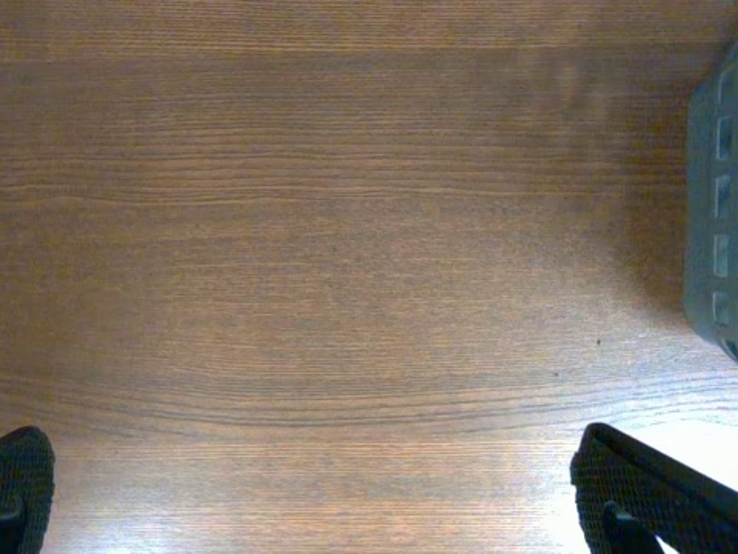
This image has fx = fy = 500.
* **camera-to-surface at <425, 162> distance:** 36cm
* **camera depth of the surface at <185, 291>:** 35cm
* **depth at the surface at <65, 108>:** 34cm
